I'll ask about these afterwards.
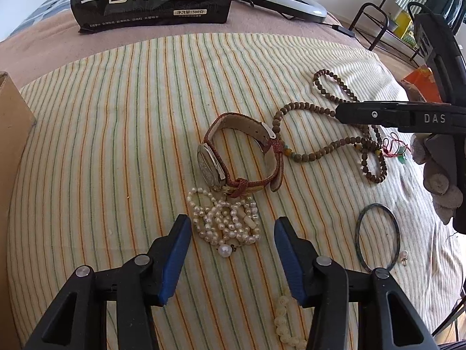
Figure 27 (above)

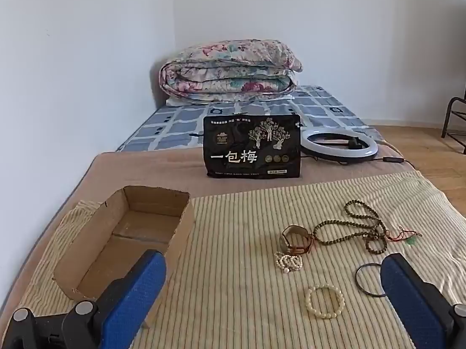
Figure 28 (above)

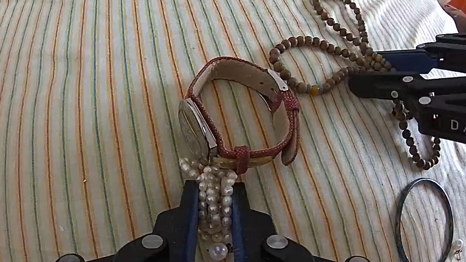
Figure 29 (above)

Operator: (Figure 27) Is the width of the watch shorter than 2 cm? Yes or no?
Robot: no
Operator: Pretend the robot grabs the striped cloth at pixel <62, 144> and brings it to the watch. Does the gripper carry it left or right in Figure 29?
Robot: right
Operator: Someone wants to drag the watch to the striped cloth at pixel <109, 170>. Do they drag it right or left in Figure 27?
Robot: left
